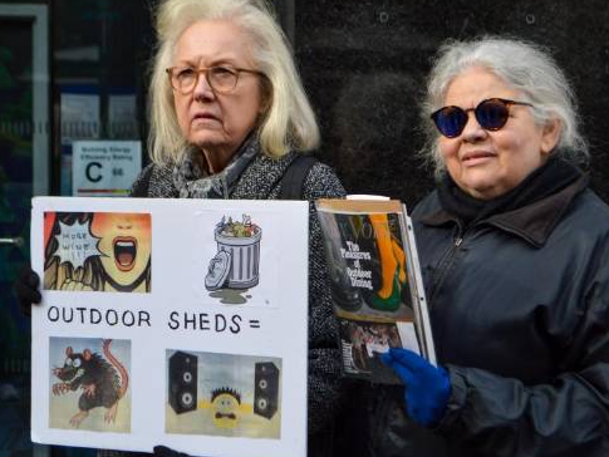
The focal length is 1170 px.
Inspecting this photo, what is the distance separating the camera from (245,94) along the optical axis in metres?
2.80

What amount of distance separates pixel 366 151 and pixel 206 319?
1.73 m

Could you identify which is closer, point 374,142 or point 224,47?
point 224,47

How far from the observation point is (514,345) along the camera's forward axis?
230 cm

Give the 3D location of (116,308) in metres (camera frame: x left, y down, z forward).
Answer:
(0.42, 0.18, 2.61)

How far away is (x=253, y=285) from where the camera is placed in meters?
2.50

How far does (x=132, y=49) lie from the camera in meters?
5.25

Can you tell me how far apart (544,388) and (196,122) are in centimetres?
106

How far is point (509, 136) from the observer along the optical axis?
2.42 m

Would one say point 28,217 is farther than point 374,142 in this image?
Yes

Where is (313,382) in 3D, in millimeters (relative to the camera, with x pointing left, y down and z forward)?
(-20, 349, 2641)

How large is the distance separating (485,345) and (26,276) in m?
1.05

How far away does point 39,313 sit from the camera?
267 cm

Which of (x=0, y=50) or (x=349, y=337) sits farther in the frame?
(x=0, y=50)

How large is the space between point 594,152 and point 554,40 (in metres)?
0.44

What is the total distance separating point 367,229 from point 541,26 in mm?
2312

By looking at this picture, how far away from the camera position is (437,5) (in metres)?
4.21

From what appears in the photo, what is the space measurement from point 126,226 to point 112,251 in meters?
0.07

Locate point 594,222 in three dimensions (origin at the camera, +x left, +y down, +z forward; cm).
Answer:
(-58, -1, 233)

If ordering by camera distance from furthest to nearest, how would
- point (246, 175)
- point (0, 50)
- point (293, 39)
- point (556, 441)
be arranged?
point (0, 50)
point (293, 39)
point (246, 175)
point (556, 441)

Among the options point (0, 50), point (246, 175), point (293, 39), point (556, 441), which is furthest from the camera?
point (0, 50)

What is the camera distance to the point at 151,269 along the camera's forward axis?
102 inches

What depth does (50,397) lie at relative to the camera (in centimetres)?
266
